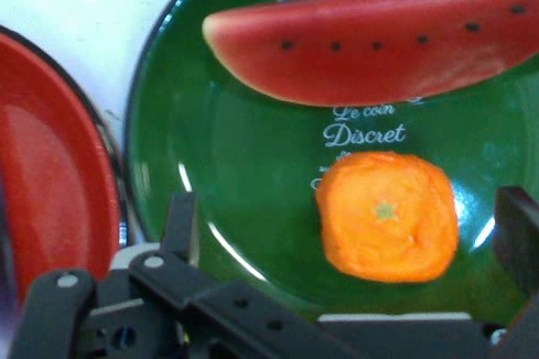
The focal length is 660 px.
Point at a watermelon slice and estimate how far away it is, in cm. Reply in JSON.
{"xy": [421, 39], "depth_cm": 27.2}
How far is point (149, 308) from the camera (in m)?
0.121
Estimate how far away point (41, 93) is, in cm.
35.6
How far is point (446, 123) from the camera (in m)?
0.326
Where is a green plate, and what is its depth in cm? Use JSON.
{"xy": [252, 152], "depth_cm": 34.2}
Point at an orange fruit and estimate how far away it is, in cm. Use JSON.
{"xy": [385, 202], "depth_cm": 28.1}
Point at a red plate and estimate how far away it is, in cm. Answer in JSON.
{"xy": [58, 177], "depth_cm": 36.2}
